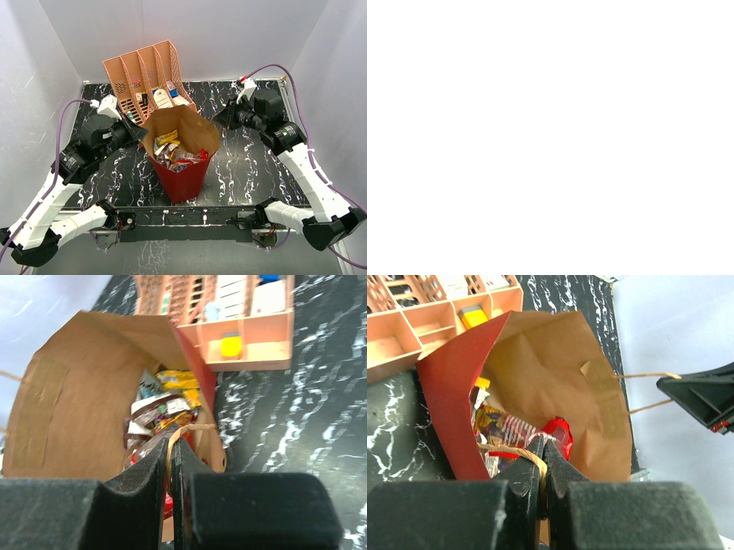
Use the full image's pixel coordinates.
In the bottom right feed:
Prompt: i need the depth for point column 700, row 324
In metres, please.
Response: 0.679 m

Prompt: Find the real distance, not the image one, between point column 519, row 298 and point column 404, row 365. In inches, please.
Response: 10.4 in

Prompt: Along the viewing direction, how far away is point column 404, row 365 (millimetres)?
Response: 362 mm

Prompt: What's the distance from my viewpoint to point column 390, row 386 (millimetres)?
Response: 373 mm

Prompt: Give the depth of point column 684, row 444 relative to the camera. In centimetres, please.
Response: 72.0 cm

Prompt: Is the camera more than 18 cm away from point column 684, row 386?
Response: yes

